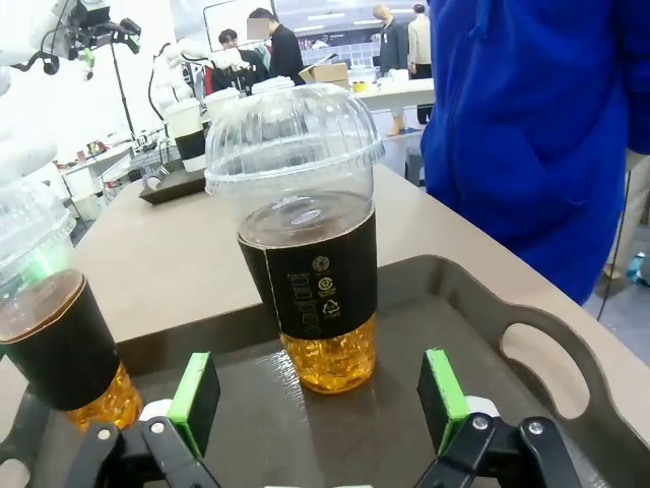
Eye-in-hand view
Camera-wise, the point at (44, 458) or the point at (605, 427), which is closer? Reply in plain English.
The closer one is the point at (605, 427).
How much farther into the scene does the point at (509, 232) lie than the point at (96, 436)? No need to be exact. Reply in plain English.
The gap is 36 cm.
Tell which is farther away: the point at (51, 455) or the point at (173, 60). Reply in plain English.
The point at (173, 60) sits farther back.
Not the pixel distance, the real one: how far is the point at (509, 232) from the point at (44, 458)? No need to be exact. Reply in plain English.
Around 55 cm, point to point.
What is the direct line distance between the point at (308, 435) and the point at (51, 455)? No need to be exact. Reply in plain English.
Around 20 cm, point to point.
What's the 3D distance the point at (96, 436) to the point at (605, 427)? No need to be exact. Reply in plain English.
Estimated: 23 cm.
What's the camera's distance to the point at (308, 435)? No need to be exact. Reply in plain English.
Roughly 21 cm.
